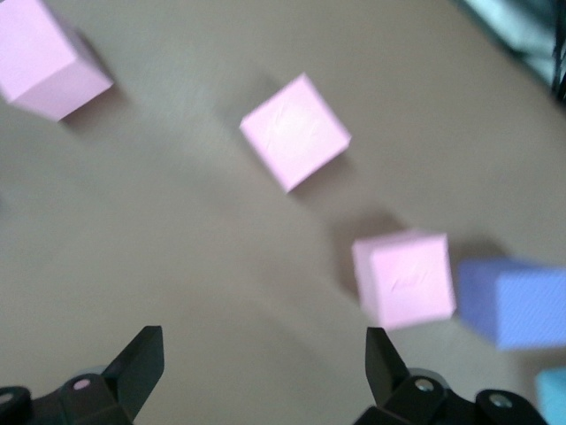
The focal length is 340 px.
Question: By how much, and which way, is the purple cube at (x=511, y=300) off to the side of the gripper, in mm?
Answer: Right: 192 mm

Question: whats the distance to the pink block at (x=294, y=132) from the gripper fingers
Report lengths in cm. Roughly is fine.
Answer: About 16 cm

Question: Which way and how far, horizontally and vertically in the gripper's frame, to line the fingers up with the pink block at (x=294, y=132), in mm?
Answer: Right: 16 mm / up: 116 mm

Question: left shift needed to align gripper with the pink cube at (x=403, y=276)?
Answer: No

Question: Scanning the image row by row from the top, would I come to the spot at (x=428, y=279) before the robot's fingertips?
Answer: Yes

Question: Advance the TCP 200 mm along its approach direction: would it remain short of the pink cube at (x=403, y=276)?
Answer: No

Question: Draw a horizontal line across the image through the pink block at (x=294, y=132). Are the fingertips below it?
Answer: Yes

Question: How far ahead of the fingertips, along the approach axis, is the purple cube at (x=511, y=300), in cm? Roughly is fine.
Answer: About 11 cm

